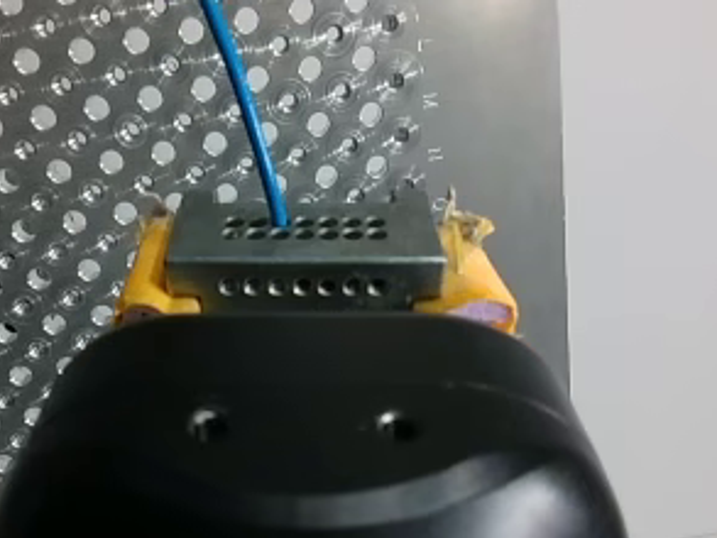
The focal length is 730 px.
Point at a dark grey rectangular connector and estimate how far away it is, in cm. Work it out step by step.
Location: (356, 260)
Edges: (167, 253), (441, 250)
Apparent size = √((441 − 167)² + (253 − 250)²) = 274 px
True size ≈ 4.7 cm
Depth = focal length × true size ÷ apparent size = 730 × 4.7 ÷ 274 = 12.5 cm
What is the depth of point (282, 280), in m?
0.13
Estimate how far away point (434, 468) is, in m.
0.07
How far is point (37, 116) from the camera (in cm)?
27.2
